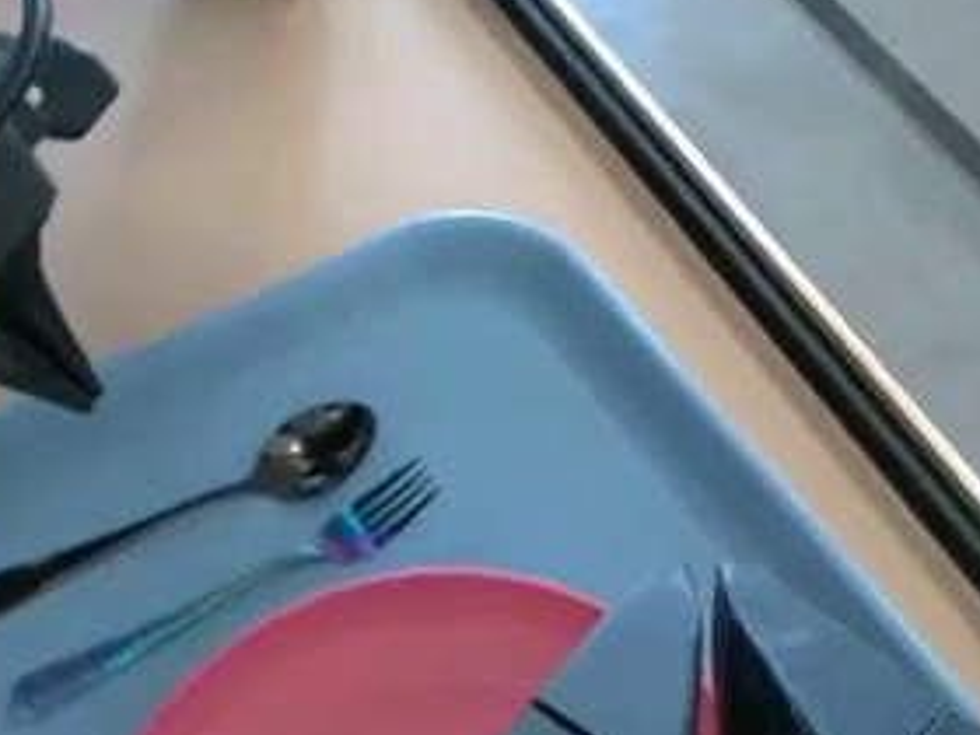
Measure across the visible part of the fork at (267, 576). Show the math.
True span: about 19.0 cm
Endpoints: (11, 718), (434, 485)
Apparent span = sqrt((434 - 11)^2 + (718 - 485)^2) = 483 px
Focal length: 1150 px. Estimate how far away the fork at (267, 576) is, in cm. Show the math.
Distance = focal length * true span / apparent span = 1150 * 19.0 / 483 = 45.2 cm
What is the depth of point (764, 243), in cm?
61.1
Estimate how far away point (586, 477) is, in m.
0.532
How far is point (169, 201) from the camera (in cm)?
58.1
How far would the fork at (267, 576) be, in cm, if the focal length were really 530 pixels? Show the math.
Distance = focal length * true span / apparent span = 530 * 19.0 / 483 = 20.8 cm
